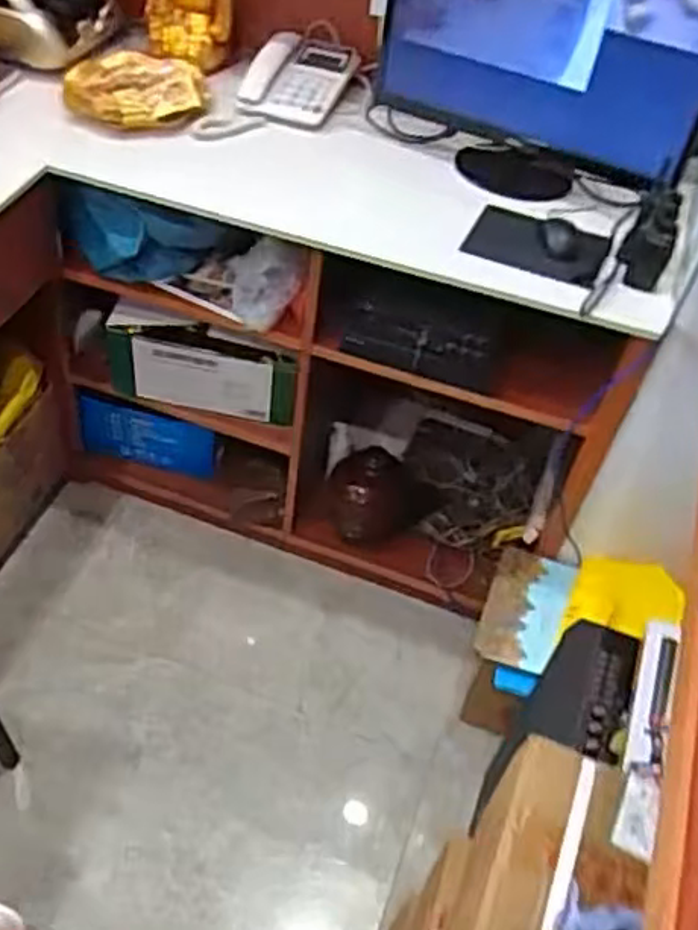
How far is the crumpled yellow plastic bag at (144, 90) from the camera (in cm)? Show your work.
Opposite edges: (62, 91), (208, 91)
Physical size across the view: about 25.2 cm
Size in pixels = 208 - 62 = 146 px
Focal length: about 900 px
Depth = focal length * physical size / size in pixels = 900 * 25.2 / 146 = 155.3 cm
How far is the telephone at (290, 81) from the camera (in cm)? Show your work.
Opposite edges: (247, 68), (345, 93)
Physical size across the view: about 17.5 cm
Size in pixels = sqrt((345 - 247)^2 + (93 - 68)^2) = 101 px
Depth = focal length * physical size / size in pixels = 900 * 17.5 / 101 = 155.9 cm
